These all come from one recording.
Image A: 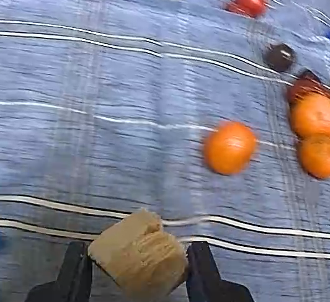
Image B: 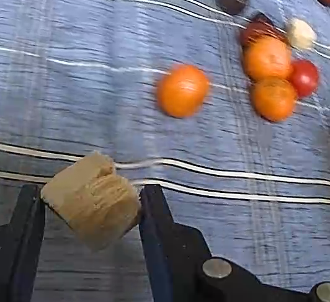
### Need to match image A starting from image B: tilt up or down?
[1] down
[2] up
2

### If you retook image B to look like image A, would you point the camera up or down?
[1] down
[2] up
2

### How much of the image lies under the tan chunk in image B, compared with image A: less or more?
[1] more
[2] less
1

